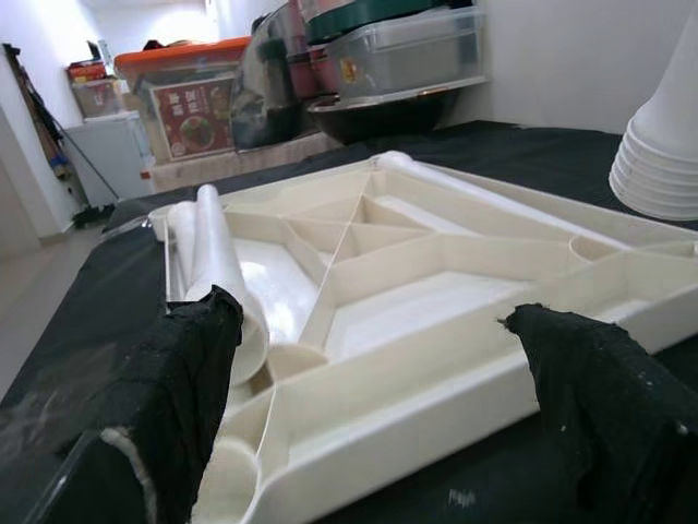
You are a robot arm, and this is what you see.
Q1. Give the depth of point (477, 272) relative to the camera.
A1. Roughly 37.4 cm.

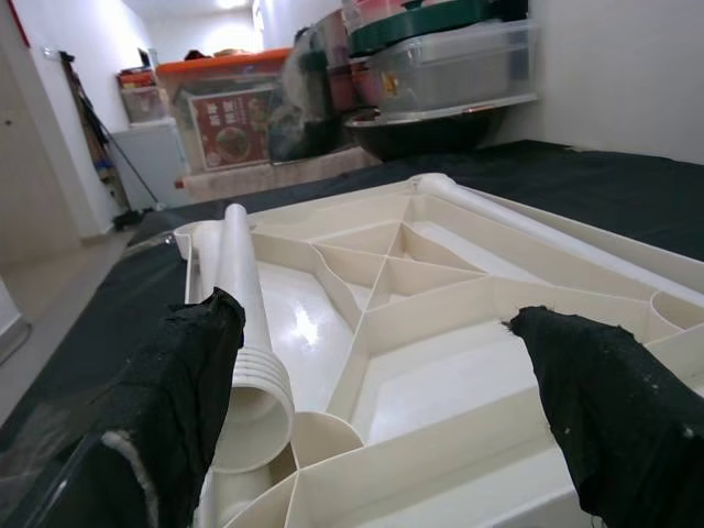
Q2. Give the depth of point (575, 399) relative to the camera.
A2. Roughly 8.3 cm.

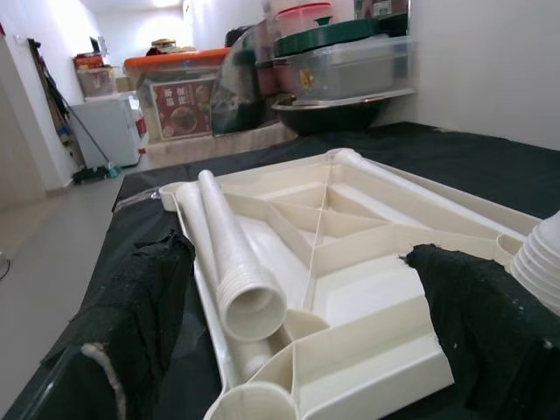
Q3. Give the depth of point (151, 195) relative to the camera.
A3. Roughly 70.9 cm.

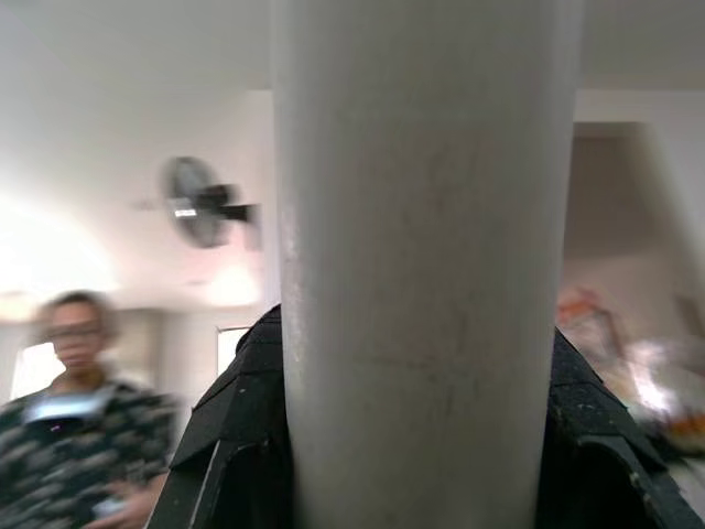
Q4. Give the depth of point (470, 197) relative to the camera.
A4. Roughly 5.4 cm.

